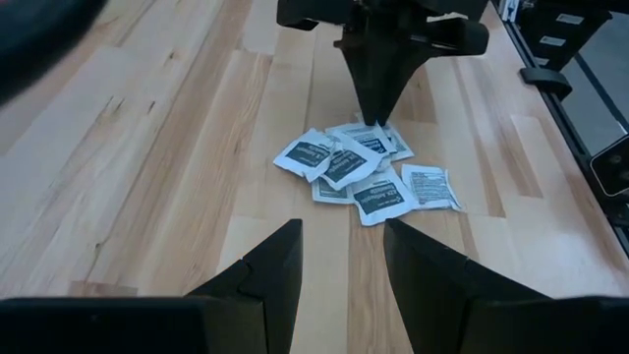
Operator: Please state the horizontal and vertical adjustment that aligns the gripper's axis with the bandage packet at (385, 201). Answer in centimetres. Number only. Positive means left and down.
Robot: (-4.4, 4.7)
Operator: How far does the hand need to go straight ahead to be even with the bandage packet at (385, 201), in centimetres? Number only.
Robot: 13.6
